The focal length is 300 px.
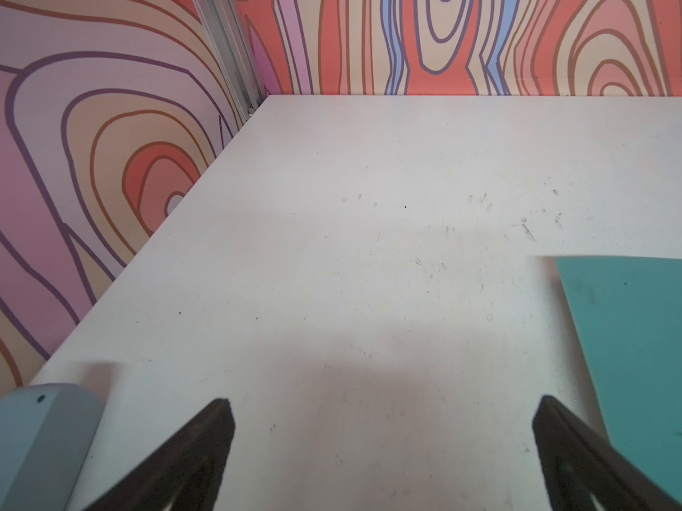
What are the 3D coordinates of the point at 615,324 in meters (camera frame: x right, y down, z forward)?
(0.151, 0.036, 0.150)

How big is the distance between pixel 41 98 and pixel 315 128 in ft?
0.73

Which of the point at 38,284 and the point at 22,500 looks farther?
the point at 38,284

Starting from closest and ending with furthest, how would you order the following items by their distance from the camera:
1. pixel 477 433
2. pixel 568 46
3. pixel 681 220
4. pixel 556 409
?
1. pixel 556 409
2. pixel 477 433
3. pixel 681 220
4. pixel 568 46

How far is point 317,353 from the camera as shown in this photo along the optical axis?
0.619 feet

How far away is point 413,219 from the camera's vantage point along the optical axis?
0.24 metres

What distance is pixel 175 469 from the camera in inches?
3.03

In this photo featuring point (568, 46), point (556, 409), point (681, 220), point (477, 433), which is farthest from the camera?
point (568, 46)

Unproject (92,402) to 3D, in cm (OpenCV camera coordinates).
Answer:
(-13.3, 7.5, 18.7)

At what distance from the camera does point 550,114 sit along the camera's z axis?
0.979 feet

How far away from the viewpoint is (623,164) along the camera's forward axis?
0.23m

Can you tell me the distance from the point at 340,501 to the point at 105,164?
32.7cm

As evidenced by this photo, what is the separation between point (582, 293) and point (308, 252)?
0.18m

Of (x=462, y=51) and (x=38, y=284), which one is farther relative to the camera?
(x=462, y=51)

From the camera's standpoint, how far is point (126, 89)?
0.32m

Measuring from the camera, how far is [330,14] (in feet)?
1.22

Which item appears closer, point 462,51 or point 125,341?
point 125,341

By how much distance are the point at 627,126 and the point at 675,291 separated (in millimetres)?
196

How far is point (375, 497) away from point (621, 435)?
114 mm

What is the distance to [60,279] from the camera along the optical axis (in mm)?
285

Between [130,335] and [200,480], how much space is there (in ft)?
0.56

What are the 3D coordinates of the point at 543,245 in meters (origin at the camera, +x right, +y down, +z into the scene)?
(0.147, -0.007, 0.202)

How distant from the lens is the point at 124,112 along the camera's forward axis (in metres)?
0.32
